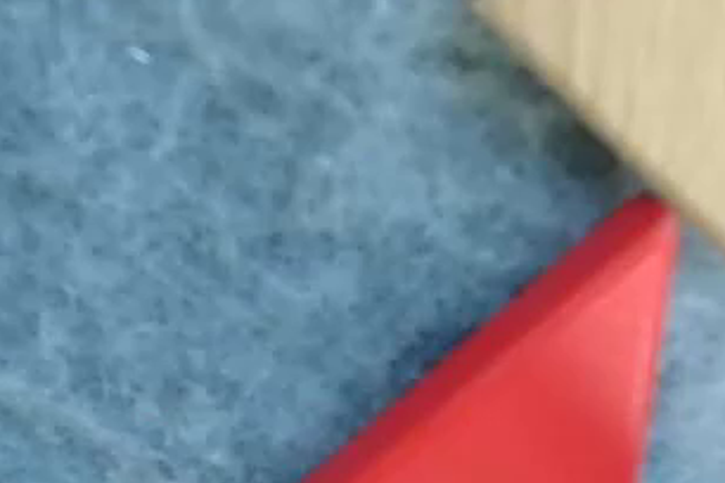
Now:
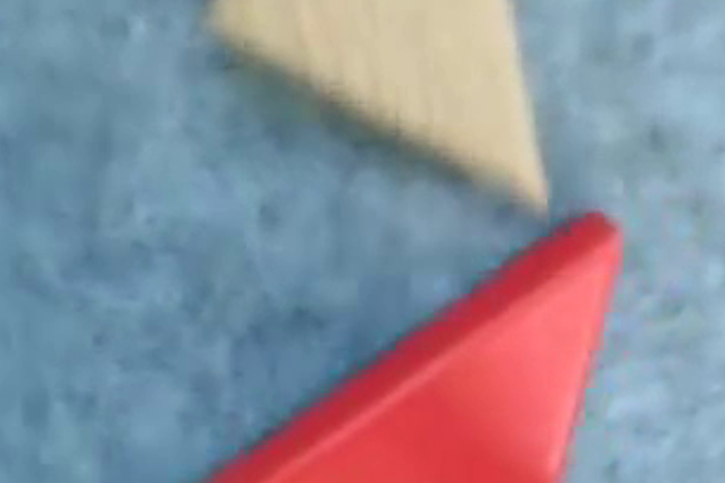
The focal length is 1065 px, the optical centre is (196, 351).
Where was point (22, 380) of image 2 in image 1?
[169, 355]
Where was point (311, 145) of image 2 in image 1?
[529, 160]
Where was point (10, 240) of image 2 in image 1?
[193, 208]
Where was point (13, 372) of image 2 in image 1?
[161, 347]
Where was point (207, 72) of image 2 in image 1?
[441, 65]
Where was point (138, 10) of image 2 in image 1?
out of view
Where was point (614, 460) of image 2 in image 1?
out of view
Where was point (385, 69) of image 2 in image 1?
[649, 96]
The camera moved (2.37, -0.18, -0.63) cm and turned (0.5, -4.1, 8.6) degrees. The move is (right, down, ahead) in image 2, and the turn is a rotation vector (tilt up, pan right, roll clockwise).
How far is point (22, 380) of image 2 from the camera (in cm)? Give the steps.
In image 1: (169, 355)
Lens distortion: small
Corrected for the turn = (169, 355) rotated by (-0.5, 4.1, -8.6) degrees = (247, 363)
Disparity in x = 247 - 22 = 225 px
Pixels from centre = 247 - 196 = 51 px
Depth = (focal length · move right - pixels from centre · move ahead) / disparity = (1065 · 2.37 - 51 · (-0.63)) / 225 = (2524.05 - (-32.13)) / 225 = 2556.18 / 225 = 11.4 cm
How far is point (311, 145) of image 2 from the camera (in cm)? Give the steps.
In image 1: (529, 160)
Lens distortion: small
Corrected for the turn = (529, 160) rotated by (-0.5, 4.1, -8.6) degrees = (581, 111)
Disparity in x = 581 - 311 = 270 px
Pixels from centre = 581 - 196 = 385 px
Depth = (focal length · move right - pixels from centre · move ahead) / disparity = (1065 · 2.37 - 385 · (-0.63)) / 270 = (2524.05 - (-242.55)) / 270 = 2766.6 / 270 = 10.2 cm
